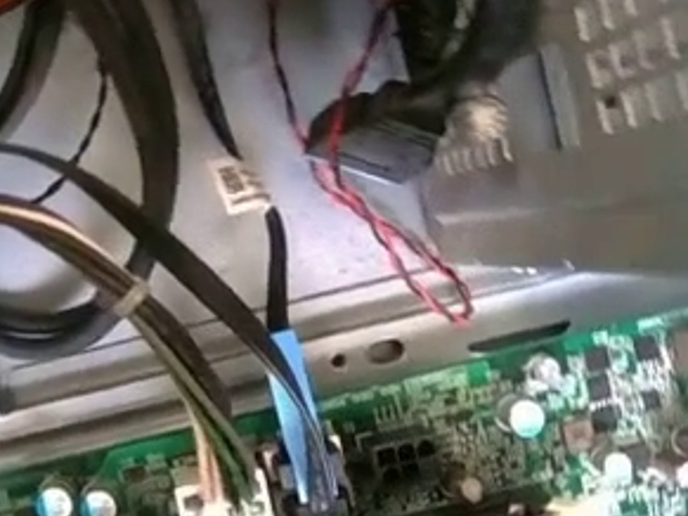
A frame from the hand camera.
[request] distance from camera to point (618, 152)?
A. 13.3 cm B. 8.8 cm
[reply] A. 13.3 cm
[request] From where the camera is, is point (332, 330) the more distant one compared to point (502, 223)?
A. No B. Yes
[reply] B. Yes
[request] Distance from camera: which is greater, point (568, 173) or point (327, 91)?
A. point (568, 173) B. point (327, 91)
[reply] B. point (327, 91)
